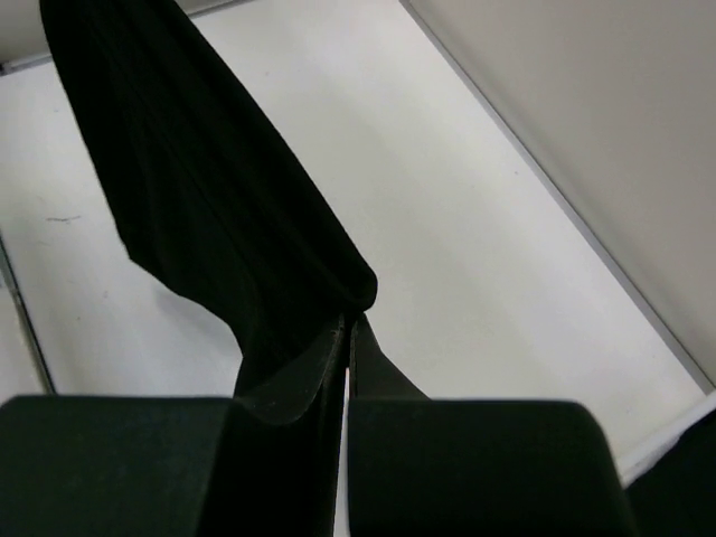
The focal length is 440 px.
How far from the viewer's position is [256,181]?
0.517ft

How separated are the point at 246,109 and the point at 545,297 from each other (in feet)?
1.772

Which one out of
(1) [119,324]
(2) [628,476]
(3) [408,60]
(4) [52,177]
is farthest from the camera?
(3) [408,60]

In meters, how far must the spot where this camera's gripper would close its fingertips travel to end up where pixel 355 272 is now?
0.018

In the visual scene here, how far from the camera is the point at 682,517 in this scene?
45.1cm

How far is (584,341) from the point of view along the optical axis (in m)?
0.589

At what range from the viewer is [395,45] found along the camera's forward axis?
0.735 meters

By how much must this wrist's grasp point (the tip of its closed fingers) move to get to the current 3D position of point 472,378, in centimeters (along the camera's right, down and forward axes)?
(13.7, 12.4, 40.2)

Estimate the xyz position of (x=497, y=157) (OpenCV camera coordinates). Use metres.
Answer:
(0.200, -0.167, 0.678)

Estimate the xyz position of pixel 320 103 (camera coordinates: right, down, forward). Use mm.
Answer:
(-73, -249, 675)

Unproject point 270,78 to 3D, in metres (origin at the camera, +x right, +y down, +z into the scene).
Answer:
(-0.153, -0.290, 0.681)

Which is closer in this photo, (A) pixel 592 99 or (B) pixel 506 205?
(A) pixel 592 99

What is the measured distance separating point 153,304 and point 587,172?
608 millimetres

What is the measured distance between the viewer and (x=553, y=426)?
0.033 metres

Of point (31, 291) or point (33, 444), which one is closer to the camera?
point (33, 444)

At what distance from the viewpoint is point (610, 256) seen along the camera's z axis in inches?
25.20

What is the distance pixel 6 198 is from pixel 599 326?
80.8cm

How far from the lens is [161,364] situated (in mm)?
516

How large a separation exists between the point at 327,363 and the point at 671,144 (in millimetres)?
550

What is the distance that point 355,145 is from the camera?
0.654m

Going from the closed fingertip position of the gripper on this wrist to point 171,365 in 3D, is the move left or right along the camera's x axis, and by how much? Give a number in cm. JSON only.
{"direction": "left", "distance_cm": 22.7}

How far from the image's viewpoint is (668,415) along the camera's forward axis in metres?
0.478

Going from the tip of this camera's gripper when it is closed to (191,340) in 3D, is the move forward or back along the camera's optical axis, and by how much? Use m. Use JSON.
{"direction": "forward", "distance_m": 0.380}

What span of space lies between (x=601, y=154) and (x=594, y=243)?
0.436 ft

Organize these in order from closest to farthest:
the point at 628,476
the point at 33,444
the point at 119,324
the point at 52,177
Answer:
the point at 33,444 → the point at 628,476 → the point at 119,324 → the point at 52,177

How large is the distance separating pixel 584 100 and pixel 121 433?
0.650 m
